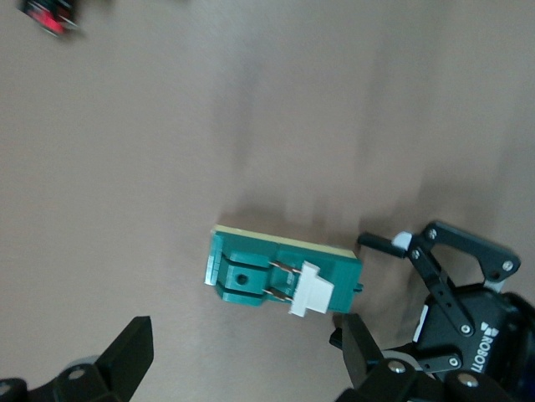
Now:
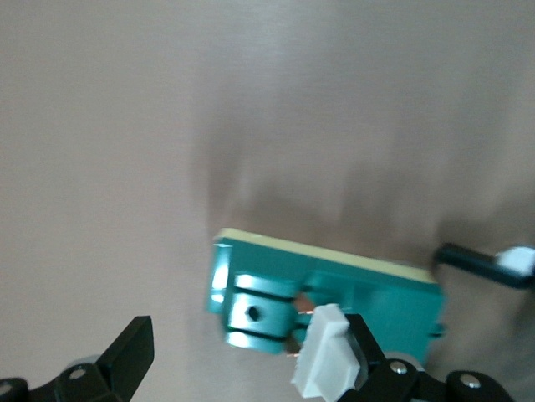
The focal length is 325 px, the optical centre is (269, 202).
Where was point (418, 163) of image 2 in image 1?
[345, 180]
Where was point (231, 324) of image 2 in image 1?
[227, 286]
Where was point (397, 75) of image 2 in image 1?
[331, 124]
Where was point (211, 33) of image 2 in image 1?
[208, 90]
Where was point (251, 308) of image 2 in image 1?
[239, 276]
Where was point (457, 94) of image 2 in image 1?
[368, 136]
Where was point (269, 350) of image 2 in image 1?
[253, 304]
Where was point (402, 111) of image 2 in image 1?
[335, 146]
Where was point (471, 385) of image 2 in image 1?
on the gripper
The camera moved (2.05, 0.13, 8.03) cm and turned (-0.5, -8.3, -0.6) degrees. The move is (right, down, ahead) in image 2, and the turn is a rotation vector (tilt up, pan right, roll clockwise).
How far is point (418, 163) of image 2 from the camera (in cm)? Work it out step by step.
Same point in image 1: (345, 180)
Lens distortion: small
With the camera's turn undone = (345, 180) rotated by (0.5, 8.3, 0.6) degrees = (397, 177)
Disparity in x = 397 - 418 = -21 px
Pixels from centre = 397 - 269 = 128 px
Depth = (focal length × move right - pixels from centre × move ahead) / disparity = (325 × 2.05 - 128 × 8.03) / (-21) = (666.25 - 1027.84) / (-21) = -361.59 / (-21) = 17.2 cm
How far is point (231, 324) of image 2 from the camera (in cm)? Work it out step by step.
Same point in image 1: (227, 286)
Lens distortion: small
With the camera's turn undone = (227, 286) rotated by (0.5, 8.3, 0.6) degrees = (274, 282)
Disparity in x = 274 - 231 = 43 px
Pixels from centre = 274 - 269 = 5 px
Depth = (focal length × move right - pixels from centre × move ahead) / disparity = (325 × 2.05 - 5 × 8.03) / 43 = (666.25 - 40.15) / 43 = 626.1 / 43 = 14.6 cm
